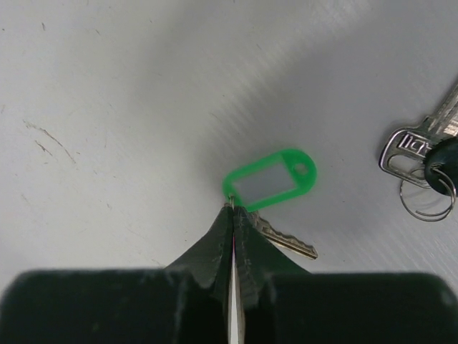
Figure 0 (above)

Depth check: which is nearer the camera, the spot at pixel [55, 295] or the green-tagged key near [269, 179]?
the spot at pixel [55, 295]
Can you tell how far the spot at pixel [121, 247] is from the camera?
233 millimetres
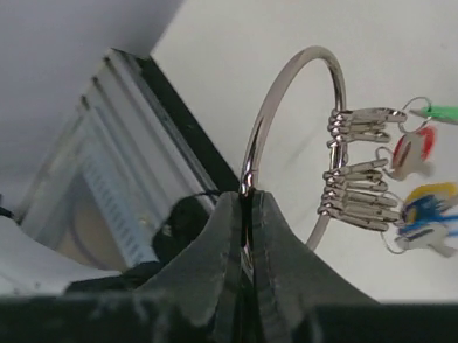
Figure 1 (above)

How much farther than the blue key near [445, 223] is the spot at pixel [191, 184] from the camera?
159 millimetres
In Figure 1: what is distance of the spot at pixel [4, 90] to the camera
547 millimetres
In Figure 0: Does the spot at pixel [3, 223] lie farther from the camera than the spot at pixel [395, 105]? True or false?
true
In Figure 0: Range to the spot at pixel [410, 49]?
95 millimetres
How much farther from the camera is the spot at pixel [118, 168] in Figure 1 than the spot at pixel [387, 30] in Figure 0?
454 millimetres
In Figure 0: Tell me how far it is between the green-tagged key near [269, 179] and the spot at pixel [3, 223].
302 millimetres
